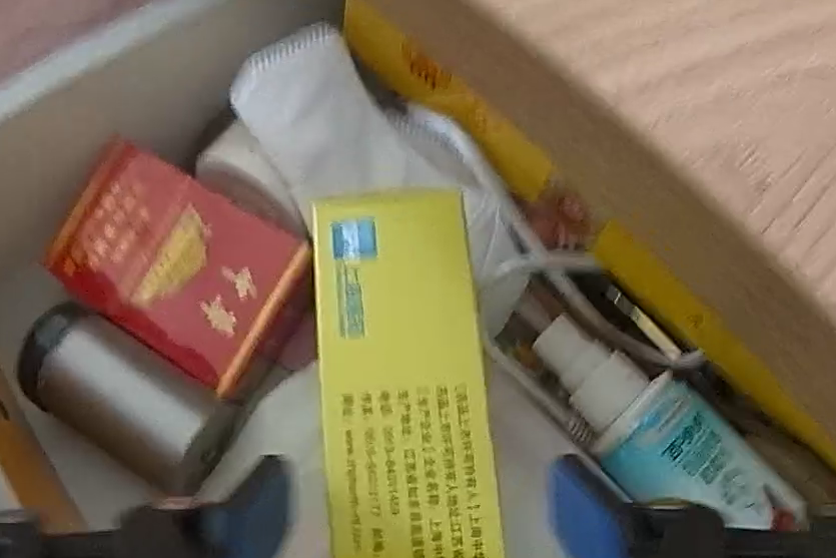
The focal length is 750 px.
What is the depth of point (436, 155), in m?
0.245
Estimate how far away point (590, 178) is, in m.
0.150
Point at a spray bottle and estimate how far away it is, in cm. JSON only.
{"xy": [679, 434], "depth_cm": 21.6}
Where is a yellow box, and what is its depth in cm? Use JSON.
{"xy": [397, 415], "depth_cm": 15.4}
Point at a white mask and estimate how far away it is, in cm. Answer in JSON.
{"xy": [337, 114], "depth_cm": 23.5}
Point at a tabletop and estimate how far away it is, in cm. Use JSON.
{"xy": [758, 5], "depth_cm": 15.6}
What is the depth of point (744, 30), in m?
0.151
